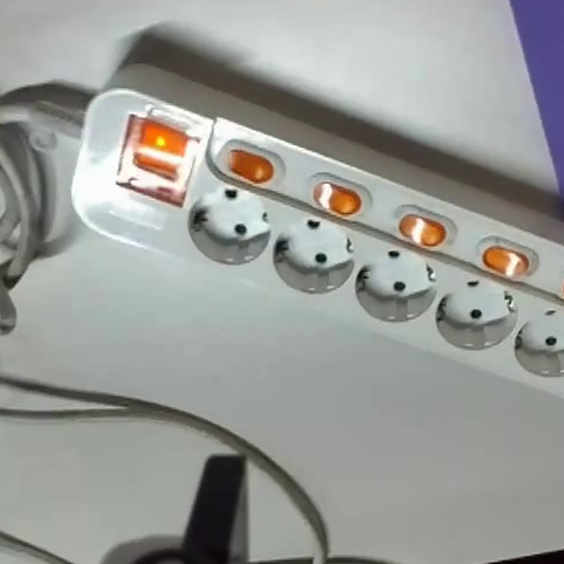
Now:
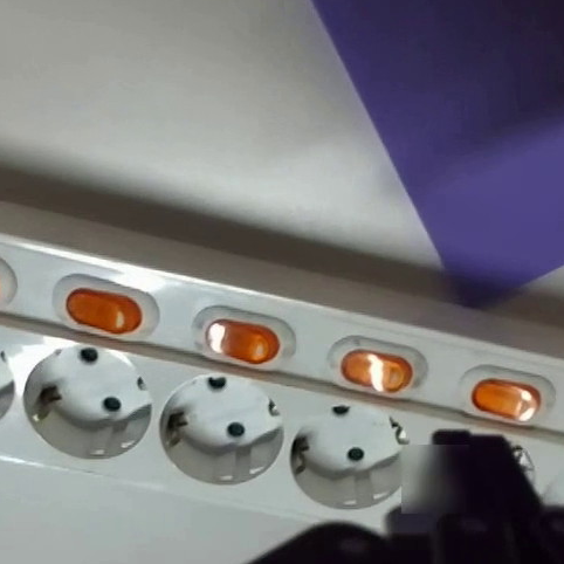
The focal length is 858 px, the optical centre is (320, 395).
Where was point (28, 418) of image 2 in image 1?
[272, 261]
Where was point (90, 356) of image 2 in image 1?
[314, 224]
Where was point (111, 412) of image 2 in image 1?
[319, 263]
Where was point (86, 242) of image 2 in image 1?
[335, 153]
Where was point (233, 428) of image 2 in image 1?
[397, 285]
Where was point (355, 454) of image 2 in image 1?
[475, 313]
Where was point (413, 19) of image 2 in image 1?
out of view
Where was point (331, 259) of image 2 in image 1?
[484, 178]
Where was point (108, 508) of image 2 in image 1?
[293, 326]
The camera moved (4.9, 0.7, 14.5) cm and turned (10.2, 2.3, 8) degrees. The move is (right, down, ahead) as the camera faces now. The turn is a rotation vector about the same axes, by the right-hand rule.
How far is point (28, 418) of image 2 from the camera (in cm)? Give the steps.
Match in image 1: (272, 261)
Lens distortion: small
With the camera's turn undone = (272, 261) rotated by (-10.2, -2.3, -8) degrees = (231, 424)
Parallax in x = 231 - 28 = 203 px
Pixels from centre = 231 - 320 = -89 px
Depth = (focal length * move right - pixels from centre * move ahead) / parallax = (858 * 4.9 - (-89) * 14.5) / 203 = (4204.2 - (-1290.5)) / 203 = 5494.7 / 203 = 27.1 cm
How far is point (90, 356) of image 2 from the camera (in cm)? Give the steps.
Match in image 1: (314, 224)
Lens distortion: small
With the camera's turn undone = (314, 224) rotated by (-10.2, -2.3, -8) degrees = (267, 383)
Parallax in x = 267 - 90 = 177 px
Pixels from centre = 267 - 320 = -53 px
Depth = (focal length * move right - pixels from centre * move ahead) / parallax = (858 * 4.9 - (-53) * 14.5) / 177 = (4204.2 - (-768.5)) / 177 = 4972.7 / 177 = 28.1 cm
